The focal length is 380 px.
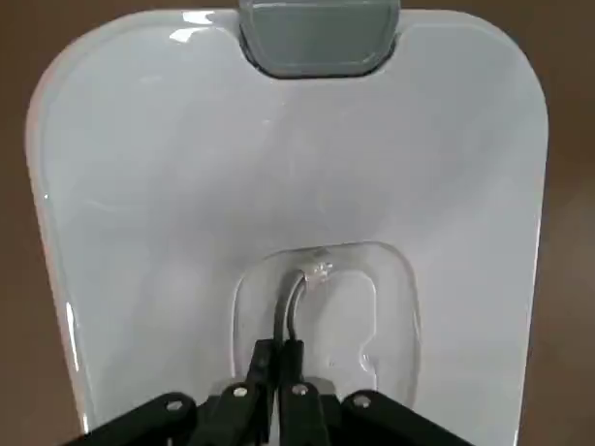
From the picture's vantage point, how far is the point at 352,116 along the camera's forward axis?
167mm

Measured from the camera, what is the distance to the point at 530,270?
0.670ft

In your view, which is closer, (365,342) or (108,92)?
(108,92)

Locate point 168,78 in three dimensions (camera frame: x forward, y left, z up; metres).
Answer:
(0.151, 0.052, 0.058)

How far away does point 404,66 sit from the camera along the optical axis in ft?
0.534

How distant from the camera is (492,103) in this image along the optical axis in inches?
6.92

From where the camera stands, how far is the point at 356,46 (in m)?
0.155

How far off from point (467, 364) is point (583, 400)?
309mm

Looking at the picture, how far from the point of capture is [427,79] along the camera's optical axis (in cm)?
16.7

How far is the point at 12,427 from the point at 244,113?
36.6 centimetres

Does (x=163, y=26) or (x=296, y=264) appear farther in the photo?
(x=296, y=264)

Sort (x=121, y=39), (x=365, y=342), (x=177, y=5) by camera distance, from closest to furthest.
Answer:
(x=121, y=39) → (x=365, y=342) → (x=177, y=5)

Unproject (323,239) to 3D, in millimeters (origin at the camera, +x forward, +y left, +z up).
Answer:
(182, -12, -8)

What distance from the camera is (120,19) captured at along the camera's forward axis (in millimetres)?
145

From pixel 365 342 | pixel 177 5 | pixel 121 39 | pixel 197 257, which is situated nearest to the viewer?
pixel 121 39

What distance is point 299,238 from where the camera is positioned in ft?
0.589

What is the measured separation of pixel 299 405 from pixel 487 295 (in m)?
0.144

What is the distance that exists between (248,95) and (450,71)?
91 mm

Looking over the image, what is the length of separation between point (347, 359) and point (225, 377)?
0.206 feet

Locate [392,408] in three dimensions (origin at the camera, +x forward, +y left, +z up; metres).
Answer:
(0.097, -0.025, -0.049)

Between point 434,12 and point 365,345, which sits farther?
point 365,345

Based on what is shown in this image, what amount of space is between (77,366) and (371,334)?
0.141 m

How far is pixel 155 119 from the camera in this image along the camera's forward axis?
0.156m
